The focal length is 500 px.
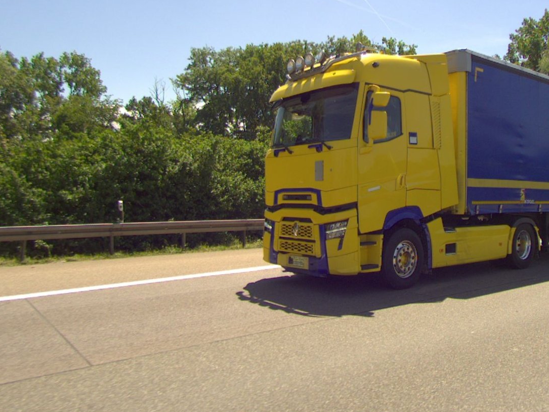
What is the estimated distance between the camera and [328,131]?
1027 centimetres

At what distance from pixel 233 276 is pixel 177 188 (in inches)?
289

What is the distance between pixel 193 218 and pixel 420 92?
9.69 meters

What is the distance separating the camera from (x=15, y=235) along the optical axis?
12.0m

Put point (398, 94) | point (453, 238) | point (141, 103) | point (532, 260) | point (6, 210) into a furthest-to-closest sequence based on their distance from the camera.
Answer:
point (141, 103), point (6, 210), point (532, 260), point (453, 238), point (398, 94)

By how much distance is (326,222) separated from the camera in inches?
328

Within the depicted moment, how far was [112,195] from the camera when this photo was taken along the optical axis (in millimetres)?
15840

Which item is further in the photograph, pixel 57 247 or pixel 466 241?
pixel 57 247

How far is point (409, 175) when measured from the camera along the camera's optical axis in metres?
8.14

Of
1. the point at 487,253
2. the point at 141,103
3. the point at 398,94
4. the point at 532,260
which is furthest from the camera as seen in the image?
the point at 141,103

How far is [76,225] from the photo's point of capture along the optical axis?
547 inches

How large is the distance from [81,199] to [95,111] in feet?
217

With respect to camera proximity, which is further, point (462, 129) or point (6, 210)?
point (6, 210)

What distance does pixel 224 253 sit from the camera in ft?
43.8

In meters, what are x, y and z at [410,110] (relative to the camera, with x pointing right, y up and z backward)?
(2.35, 1.59, -8.46)

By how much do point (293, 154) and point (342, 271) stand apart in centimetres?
229

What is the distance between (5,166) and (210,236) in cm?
612

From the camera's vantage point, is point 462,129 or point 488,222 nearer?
point 462,129

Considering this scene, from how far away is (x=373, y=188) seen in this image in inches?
305

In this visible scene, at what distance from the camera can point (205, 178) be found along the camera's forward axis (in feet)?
53.8

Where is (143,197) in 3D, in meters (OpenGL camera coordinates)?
(-3.94, 0.26, -15.66)

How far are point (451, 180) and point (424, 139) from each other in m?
1.00

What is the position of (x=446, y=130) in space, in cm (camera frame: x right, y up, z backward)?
(306, 128, -868)
